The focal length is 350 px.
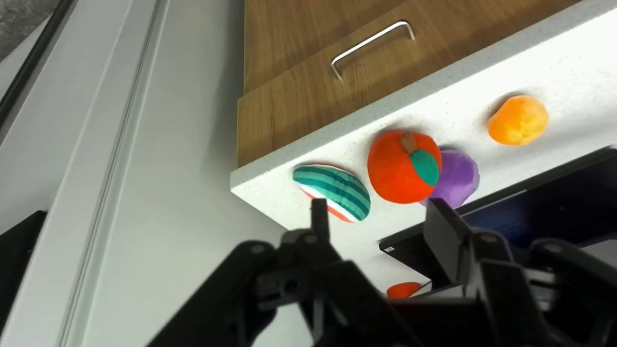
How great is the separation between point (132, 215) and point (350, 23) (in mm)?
403

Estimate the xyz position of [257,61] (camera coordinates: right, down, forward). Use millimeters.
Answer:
(-93, -199, 623)

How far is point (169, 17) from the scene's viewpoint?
2.124 feet

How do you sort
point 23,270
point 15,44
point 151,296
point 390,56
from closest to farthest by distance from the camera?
point 23,270
point 151,296
point 390,56
point 15,44

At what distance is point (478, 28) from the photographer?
393mm

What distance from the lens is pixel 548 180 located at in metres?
0.48

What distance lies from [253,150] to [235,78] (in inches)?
13.48

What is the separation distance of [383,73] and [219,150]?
0.30 metres

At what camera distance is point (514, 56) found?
337 mm

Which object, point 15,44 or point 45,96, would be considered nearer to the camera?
point 45,96

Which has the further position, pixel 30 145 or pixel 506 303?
pixel 30 145

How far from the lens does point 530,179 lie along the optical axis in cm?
50.0

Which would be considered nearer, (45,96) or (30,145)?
(30,145)

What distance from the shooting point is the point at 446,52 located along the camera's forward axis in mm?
398

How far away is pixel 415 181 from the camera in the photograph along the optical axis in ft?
1.18

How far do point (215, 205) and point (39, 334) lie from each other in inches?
10.34

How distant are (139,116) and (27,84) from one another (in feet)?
1.27

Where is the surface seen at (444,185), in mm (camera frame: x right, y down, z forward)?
(154, 13, 405)

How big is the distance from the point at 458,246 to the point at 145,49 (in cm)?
57.7

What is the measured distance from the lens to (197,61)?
2.177 feet

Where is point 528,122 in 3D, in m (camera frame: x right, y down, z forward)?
(0.221, -0.052, 0.357)

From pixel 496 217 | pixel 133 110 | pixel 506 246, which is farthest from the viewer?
pixel 496 217

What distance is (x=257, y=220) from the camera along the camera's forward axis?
0.60 metres
